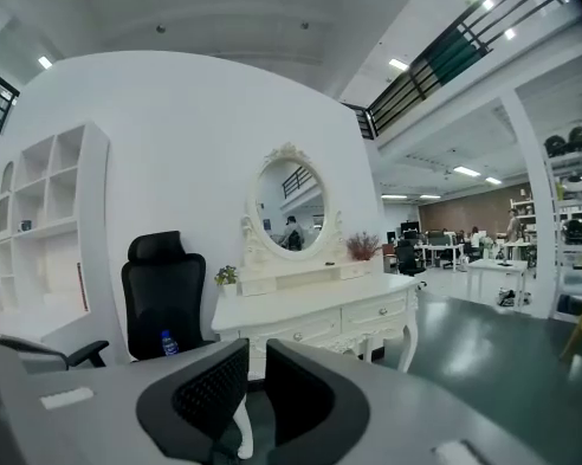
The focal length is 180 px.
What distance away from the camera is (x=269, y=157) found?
102.4 cm

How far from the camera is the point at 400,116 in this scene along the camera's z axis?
2590 mm

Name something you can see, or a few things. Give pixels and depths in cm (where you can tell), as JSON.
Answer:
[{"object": "drawers", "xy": [299, 335], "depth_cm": 58.2}, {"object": "oval mirror", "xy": [290, 210]}]

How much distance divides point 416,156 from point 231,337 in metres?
4.134

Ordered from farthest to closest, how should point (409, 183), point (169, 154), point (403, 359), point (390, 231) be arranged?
point (390, 231)
point (409, 183)
point (169, 154)
point (403, 359)

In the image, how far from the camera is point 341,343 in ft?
2.149

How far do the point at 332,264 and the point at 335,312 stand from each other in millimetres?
401

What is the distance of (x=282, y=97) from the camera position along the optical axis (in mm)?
1182

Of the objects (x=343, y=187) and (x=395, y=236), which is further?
(x=395, y=236)

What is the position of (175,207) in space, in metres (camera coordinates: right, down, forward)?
(-0.669, -0.162, 0.921)

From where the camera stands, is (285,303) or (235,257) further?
(235,257)

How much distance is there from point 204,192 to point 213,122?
493 mm

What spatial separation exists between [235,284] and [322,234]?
0.595 meters

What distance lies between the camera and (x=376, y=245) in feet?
3.799

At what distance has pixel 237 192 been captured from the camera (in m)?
1.034

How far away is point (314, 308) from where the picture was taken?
2.024 ft

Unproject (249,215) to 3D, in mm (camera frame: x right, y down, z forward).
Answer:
(-226, -93, 956)

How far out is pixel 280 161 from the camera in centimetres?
107.9
